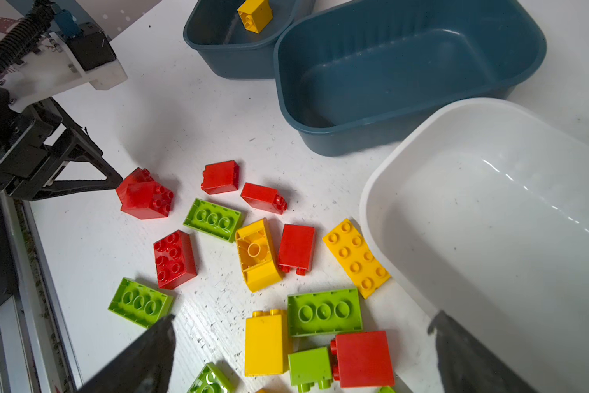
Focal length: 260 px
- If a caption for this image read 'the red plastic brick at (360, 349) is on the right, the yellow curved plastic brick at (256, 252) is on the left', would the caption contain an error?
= no
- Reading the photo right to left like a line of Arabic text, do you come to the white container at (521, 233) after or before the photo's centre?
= before
